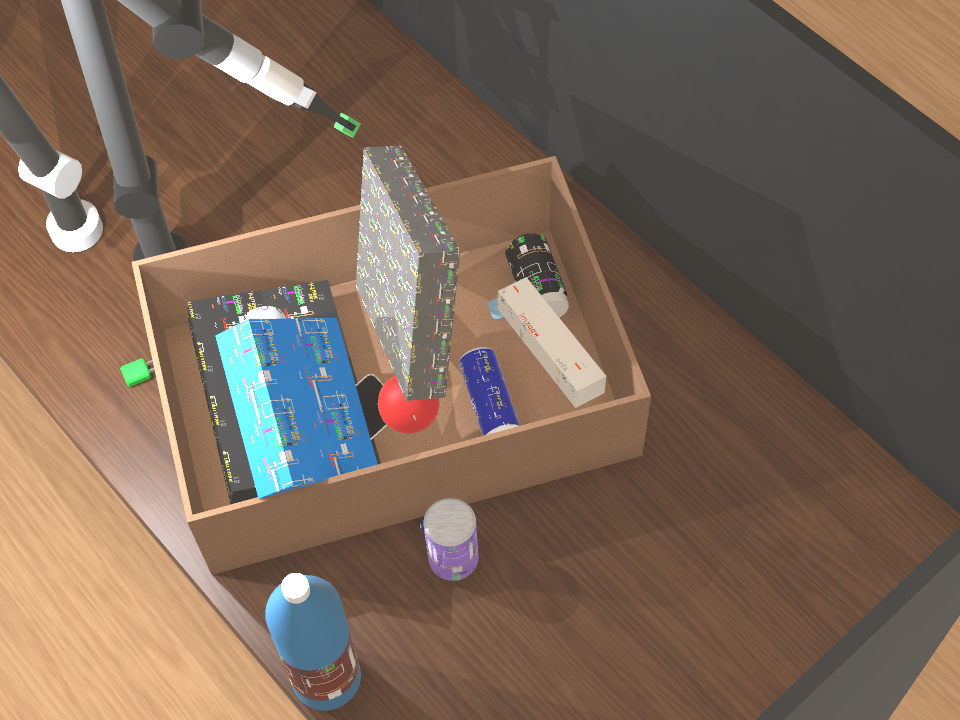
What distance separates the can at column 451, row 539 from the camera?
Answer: About 1.92 metres
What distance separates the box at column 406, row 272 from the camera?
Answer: About 1.89 metres
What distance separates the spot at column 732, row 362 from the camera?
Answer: About 2.18 metres
